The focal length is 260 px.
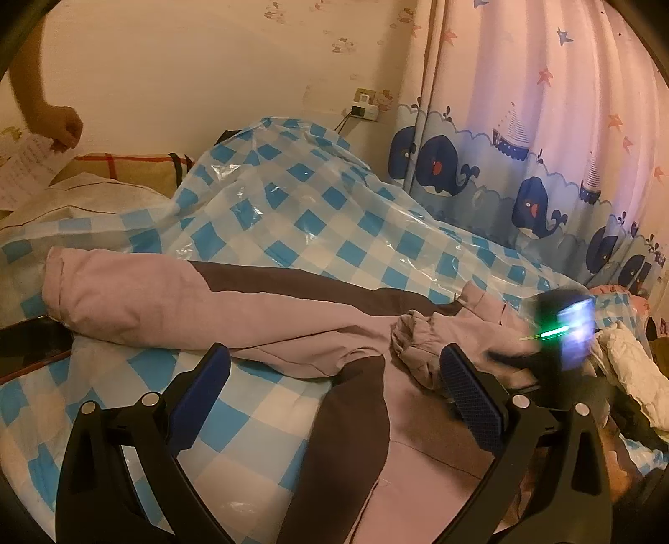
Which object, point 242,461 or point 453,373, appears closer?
point 453,373

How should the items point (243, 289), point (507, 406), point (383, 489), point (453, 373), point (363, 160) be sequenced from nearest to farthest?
point (507, 406)
point (453, 373)
point (383, 489)
point (243, 289)
point (363, 160)

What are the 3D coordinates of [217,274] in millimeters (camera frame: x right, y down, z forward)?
(-147, 2, 309)

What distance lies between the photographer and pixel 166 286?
26.0cm

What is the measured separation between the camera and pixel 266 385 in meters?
0.252

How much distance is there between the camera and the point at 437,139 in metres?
0.783

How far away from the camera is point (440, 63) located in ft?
2.142

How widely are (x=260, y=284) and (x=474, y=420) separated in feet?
0.942

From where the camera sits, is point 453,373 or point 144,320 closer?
point 453,373

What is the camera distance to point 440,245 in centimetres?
64.0

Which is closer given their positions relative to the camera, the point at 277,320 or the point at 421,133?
the point at 277,320

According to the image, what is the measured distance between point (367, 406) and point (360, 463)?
0.215ft

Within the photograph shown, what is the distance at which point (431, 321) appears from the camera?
275 mm

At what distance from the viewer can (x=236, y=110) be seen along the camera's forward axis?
0.682 meters

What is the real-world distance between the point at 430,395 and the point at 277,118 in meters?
0.810

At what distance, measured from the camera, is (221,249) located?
0.438 m

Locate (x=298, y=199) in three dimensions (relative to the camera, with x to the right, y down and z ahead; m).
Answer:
(-0.076, -0.165, 0.568)

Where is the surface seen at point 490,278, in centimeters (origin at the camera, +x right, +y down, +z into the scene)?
(42.3, 1.4, 60.2)

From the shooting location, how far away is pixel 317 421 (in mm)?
214

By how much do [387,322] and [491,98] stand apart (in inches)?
36.63

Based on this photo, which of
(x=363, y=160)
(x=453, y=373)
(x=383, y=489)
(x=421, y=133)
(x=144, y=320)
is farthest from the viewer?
(x=363, y=160)

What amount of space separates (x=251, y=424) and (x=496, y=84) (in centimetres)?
115.7

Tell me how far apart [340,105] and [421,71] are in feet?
1.347
